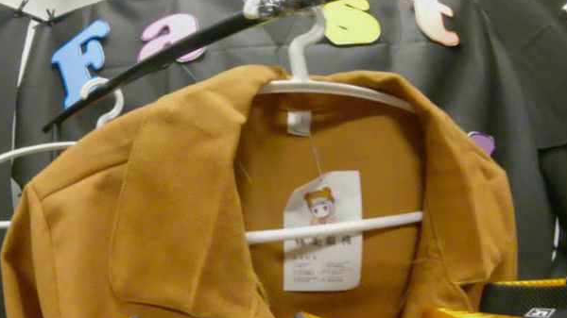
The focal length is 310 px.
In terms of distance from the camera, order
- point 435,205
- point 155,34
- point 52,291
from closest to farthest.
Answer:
point 52,291 → point 435,205 → point 155,34

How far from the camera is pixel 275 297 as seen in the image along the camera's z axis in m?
0.16

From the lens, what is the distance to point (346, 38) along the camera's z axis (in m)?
0.74

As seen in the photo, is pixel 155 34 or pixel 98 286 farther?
pixel 155 34

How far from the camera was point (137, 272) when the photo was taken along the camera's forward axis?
0.374 ft

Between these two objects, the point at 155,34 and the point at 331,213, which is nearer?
the point at 331,213

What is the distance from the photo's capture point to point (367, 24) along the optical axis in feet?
2.43

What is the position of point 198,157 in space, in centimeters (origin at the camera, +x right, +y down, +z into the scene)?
(-3.5, -0.1, 12.5)

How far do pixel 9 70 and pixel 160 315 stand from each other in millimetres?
1027

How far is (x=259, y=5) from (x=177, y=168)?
0.13m

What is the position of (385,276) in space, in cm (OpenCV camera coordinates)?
(6.6, 7.8, 16.8)

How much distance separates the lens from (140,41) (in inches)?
29.24

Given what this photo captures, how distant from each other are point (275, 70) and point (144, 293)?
0.15 metres

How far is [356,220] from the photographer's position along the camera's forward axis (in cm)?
17.4

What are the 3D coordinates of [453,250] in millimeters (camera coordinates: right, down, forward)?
(104, 56, 153)

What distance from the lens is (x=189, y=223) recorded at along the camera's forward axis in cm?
12.0

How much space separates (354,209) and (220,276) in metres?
0.09

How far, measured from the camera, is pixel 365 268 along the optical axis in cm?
16.8

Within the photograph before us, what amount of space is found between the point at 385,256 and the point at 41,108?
963 mm

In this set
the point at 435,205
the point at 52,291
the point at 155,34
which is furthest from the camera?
the point at 155,34

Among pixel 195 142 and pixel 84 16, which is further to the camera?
pixel 84 16

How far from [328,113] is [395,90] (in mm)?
47

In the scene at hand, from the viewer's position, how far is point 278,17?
17.8 cm
